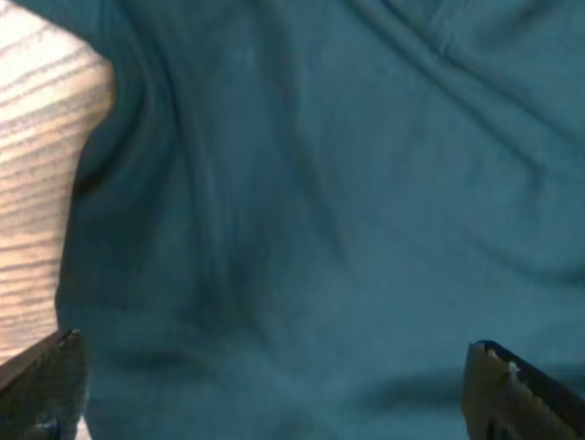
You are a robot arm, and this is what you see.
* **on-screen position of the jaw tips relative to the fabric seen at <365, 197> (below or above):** below
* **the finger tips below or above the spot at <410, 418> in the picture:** above
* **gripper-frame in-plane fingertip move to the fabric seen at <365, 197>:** 41 mm right; 45 mm down
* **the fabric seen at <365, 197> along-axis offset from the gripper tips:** 146 mm
